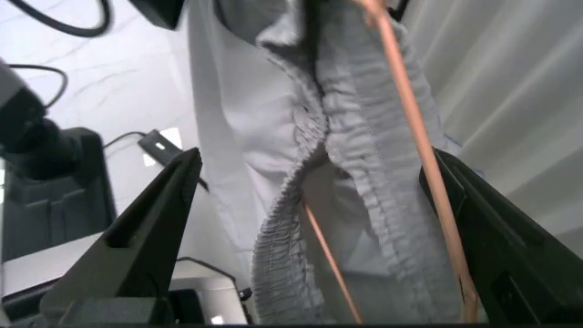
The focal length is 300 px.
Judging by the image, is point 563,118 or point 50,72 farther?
point 50,72

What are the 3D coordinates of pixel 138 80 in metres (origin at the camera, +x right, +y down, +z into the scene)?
(-0.761, -0.420, 1.472)

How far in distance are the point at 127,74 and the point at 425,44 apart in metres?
1.467

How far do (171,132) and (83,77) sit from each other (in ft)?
1.914

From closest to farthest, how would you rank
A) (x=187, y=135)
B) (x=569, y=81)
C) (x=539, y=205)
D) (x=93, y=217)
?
(x=93, y=217) < (x=569, y=81) < (x=539, y=205) < (x=187, y=135)

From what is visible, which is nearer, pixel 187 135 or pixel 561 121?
pixel 561 121

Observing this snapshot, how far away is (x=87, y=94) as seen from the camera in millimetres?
1403

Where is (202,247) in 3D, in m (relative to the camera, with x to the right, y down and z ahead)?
(-0.325, 0.313, 1.095)

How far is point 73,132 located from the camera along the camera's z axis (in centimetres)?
51.0

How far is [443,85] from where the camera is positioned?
1.347 m

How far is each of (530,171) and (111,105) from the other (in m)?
1.774

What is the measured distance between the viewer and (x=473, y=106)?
1205 millimetres

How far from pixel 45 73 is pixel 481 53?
198.4cm

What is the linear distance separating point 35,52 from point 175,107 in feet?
2.764

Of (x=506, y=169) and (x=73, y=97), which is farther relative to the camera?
(x=73, y=97)

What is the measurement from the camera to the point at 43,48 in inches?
59.97

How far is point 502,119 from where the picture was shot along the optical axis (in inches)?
42.10

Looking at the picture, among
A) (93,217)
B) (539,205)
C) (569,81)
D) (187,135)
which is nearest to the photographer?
(93,217)

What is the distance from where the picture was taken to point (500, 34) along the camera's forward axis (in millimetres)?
1022

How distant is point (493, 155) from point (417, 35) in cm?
64.5

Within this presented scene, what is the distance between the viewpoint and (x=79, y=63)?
149.5 cm

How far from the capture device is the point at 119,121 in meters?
1.342

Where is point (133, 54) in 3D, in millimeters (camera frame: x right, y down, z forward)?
(-836, -586, 1556)
